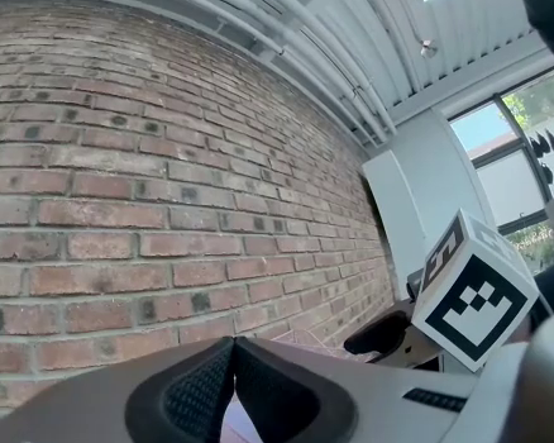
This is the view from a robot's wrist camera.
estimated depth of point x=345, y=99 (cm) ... 169.4
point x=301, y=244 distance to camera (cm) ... 64.1
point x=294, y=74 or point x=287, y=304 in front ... point x=287, y=304
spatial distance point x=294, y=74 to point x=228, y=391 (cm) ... 178.8
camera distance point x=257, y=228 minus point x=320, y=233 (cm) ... -25.0
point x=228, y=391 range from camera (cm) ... 7.9
